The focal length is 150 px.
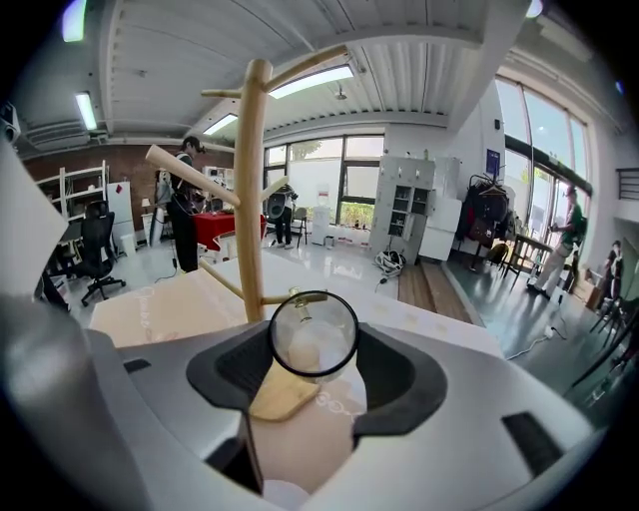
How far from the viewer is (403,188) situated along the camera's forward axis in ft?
7.307

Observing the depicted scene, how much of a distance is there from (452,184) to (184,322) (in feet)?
10.153

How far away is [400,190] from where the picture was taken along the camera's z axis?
7.426 ft

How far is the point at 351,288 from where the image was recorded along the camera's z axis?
0.389 m

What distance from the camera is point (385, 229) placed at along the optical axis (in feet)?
8.316

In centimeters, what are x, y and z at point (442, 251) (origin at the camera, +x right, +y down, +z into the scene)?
(203.8, -2.3, 205.6)

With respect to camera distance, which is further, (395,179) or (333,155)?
(333,155)

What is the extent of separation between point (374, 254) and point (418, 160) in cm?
180.3

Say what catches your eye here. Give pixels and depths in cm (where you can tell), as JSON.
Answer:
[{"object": "tree", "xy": [250, 190], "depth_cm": 10.2}, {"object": "cup", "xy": [314, 334]}]

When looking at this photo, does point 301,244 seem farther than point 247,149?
Yes

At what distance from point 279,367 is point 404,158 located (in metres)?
2.928

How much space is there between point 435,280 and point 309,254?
2.086m

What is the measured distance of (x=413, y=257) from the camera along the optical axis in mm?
2390

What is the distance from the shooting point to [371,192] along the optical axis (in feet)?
10.259

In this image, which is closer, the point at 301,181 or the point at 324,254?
the point at 324,254

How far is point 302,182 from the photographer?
3869 mm

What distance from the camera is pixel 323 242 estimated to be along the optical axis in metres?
3.349

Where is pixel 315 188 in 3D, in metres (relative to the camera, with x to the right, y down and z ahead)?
(-0.078, -1.667, 3.728)
